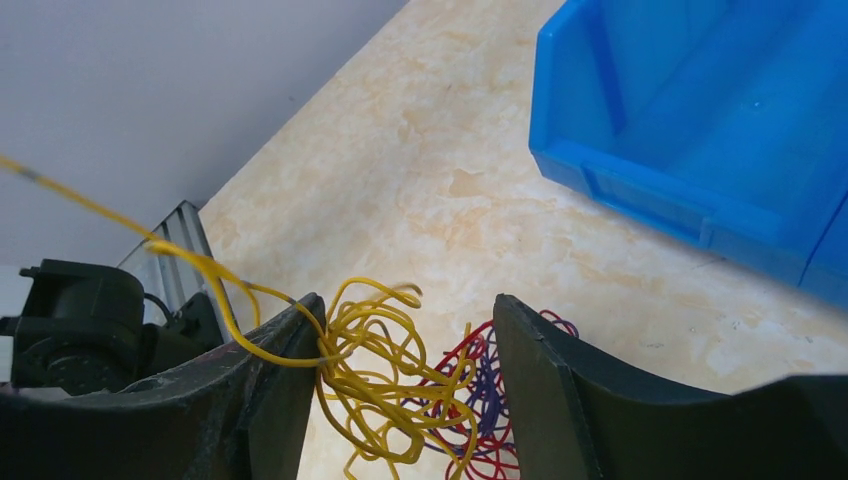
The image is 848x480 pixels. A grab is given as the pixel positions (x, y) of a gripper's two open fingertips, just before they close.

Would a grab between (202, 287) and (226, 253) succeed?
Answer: Yes

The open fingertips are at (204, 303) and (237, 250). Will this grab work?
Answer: Yes

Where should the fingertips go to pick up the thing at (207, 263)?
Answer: [[201, 283], [221, 254]]

